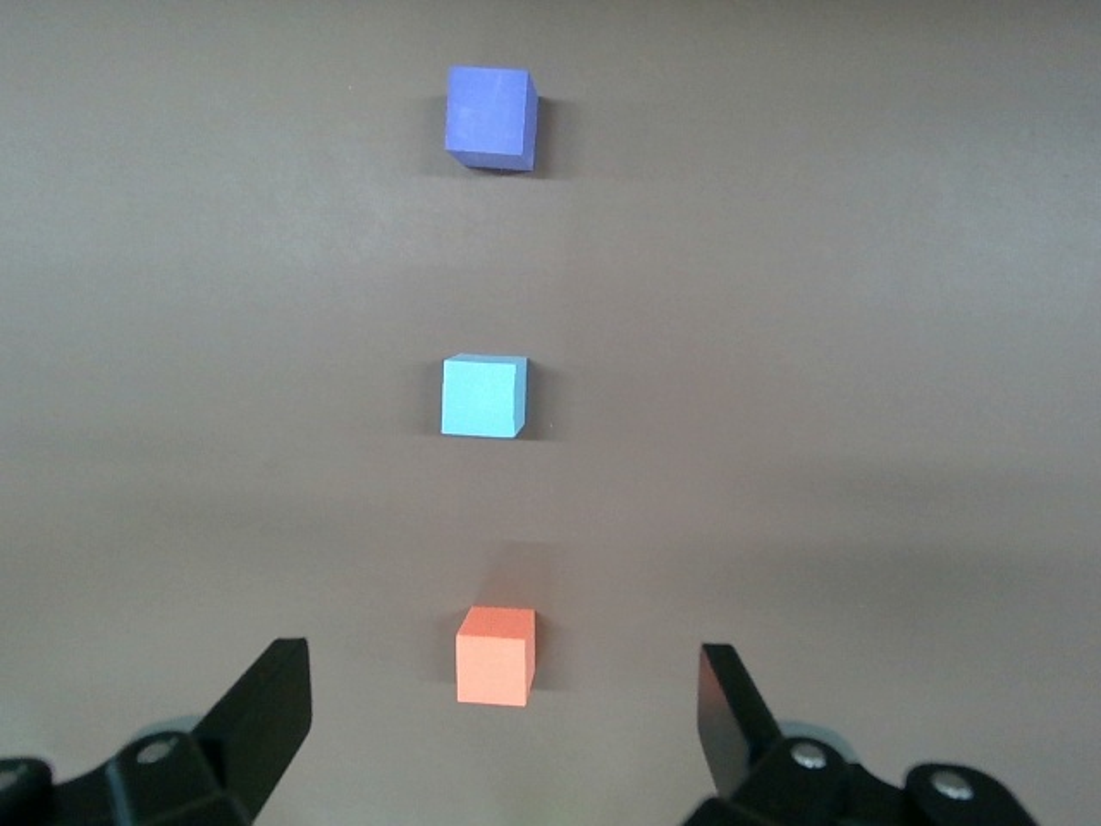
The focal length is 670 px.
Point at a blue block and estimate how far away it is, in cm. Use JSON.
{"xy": [491, 102], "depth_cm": 49.2}
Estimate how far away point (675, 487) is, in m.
0.588
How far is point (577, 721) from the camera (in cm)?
63.5
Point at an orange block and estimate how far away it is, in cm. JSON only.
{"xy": [494, 641], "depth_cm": 56.7}
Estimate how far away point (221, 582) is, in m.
0.645
